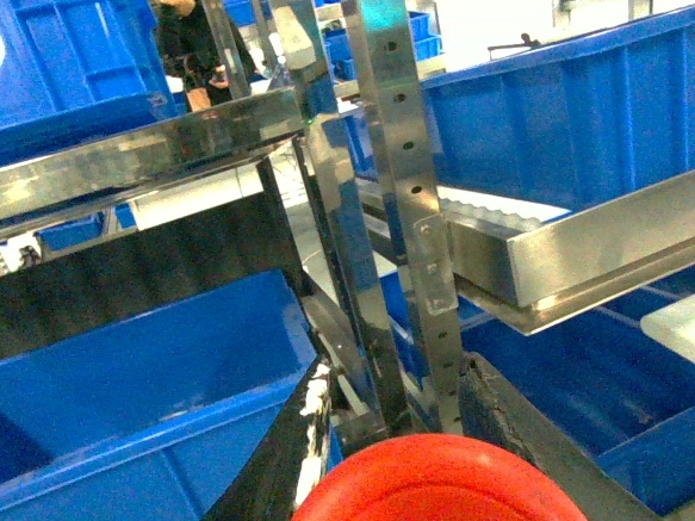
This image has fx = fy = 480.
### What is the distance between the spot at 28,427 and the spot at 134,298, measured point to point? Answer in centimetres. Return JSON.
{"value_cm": 22}

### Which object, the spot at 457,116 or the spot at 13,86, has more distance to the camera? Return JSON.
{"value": "spot at 457,116"}

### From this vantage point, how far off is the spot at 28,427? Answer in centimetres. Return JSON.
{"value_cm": 65}

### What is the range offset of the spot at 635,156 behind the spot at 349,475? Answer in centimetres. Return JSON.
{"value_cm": 38}

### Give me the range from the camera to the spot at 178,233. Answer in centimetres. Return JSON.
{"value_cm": 67}

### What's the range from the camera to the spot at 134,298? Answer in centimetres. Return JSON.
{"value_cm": 67}

